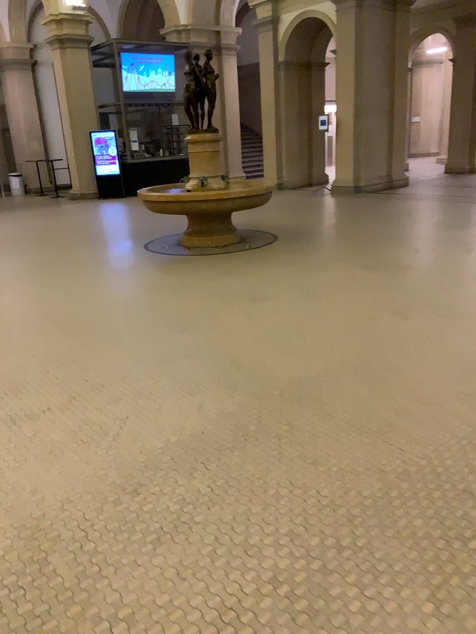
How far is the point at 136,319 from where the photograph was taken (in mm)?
4430

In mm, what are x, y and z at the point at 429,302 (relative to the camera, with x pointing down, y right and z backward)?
(-66, 1600, -4395)

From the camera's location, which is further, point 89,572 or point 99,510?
point 99,510

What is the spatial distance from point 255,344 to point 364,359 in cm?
78

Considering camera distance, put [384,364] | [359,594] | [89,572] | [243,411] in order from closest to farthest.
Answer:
[359,594], [89,572], [243,411], [384,364]

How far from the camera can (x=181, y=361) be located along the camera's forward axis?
11.6 ft

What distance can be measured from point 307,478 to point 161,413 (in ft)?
3.12

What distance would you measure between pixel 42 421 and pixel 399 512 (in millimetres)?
1890

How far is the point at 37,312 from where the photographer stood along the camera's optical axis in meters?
4.73

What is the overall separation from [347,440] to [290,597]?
950 millimetres

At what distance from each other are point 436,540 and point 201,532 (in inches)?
33.8

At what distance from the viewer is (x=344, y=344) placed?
145 inches

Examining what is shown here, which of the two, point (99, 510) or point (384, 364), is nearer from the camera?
point (99, 510)

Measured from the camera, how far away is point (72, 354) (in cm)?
378

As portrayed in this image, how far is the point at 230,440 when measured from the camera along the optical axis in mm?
2580

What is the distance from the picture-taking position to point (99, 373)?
343cm

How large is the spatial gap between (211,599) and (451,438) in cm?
139

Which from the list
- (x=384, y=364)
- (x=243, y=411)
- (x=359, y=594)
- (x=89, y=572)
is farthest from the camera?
(x=384, y=364)

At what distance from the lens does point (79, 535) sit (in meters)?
2.01

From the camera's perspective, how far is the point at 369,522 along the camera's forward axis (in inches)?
78.3

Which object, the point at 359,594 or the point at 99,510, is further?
the point at 99,510

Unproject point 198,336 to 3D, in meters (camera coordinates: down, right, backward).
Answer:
(0.20, -0.29, -3.97)

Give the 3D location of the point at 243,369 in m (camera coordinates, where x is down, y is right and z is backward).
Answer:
(0.38, 0.04, -3.38)
